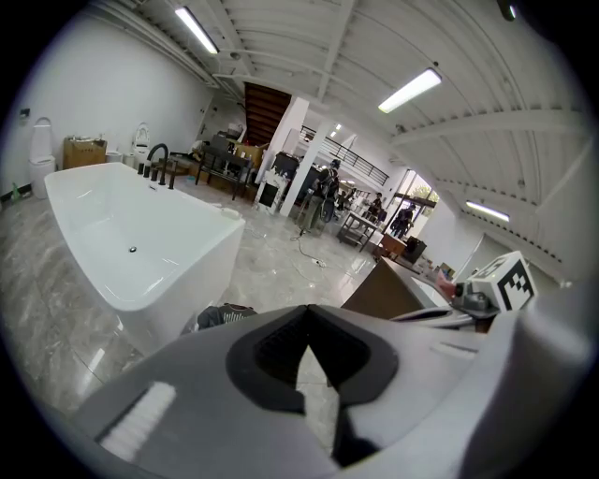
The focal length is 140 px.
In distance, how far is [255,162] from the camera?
280.1cm

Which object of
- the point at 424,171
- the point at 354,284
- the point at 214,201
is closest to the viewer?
the point at 354,284

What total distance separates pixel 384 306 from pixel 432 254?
4927 mm

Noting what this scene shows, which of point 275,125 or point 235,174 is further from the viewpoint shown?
point 275,125

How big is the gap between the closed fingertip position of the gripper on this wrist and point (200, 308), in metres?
0.720

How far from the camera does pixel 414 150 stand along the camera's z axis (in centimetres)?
238.5

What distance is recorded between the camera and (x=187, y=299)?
0.393 m

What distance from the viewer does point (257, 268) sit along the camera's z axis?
1.312m

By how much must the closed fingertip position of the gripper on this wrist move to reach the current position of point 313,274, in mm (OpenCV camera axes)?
(106, 377, 1525)

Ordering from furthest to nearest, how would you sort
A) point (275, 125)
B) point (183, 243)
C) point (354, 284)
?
point (275, 125) > point (354, 284) > point (183, 243)

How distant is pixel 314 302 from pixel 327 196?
1.732m

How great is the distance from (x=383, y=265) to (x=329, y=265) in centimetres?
132.7

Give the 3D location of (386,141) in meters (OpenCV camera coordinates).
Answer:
(1.830, -2.149, 2.502)

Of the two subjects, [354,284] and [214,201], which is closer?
[354,284]

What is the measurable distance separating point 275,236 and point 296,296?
1.066 meters

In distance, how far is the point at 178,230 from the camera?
0.713m

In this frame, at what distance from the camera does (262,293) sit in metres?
1.081

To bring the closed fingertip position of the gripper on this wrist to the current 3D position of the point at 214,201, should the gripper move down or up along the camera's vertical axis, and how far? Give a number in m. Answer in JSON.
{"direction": "up", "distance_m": 0.682}

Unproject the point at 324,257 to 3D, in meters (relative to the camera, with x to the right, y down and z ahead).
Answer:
(0.324, 0.303, 2.164)

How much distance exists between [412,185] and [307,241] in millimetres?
7175

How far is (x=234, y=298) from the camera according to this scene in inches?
35.99

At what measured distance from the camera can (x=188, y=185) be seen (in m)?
2.191

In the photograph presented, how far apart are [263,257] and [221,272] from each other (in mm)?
784

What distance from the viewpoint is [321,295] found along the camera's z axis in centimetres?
137.2

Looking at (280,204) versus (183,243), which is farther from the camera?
(280,204)

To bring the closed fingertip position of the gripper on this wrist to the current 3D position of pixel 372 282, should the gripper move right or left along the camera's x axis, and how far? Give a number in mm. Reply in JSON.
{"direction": "right", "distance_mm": 396}

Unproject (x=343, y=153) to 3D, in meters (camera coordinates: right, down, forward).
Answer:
(2.165, -4.644, 6.914)
